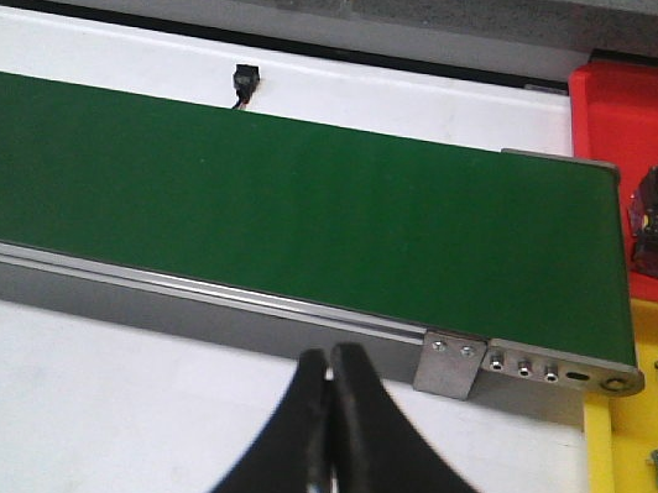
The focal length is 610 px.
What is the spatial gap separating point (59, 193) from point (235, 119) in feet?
0.42

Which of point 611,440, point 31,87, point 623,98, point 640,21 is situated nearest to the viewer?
point 611,440

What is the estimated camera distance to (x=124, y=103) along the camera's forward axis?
0.44m

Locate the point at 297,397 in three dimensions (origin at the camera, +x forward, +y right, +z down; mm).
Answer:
(92, -5, 23)

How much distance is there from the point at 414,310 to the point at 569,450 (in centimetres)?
12.7

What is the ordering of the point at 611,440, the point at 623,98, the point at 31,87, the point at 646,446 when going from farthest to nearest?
the point at 623,98, the point at 31,87, the point at 646,446, the point at 611,440

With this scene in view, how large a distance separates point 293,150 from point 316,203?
51mm

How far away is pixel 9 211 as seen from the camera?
1.236ft

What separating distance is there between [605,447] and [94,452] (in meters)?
0.28

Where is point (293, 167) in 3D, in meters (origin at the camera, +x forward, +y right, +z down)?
(0.404, -0.024, -0.053)

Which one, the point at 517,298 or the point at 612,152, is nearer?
the point at 517,298

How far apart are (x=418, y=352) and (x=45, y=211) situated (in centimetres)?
24.3

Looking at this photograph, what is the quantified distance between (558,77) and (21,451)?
51.9 centimetres

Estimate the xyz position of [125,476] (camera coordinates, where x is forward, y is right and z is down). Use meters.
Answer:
(0.349, -0.115, 0.129)

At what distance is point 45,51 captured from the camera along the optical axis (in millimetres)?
595

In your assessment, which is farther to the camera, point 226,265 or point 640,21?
point 640,21

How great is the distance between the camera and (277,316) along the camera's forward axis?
0.35 m

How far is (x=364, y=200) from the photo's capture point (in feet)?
1.27

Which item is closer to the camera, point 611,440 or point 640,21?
point 611,440

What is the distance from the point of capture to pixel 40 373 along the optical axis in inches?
15.19

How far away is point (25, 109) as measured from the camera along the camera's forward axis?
0.44 meters

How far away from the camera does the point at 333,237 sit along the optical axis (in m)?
0.37

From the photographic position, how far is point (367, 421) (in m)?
0.09
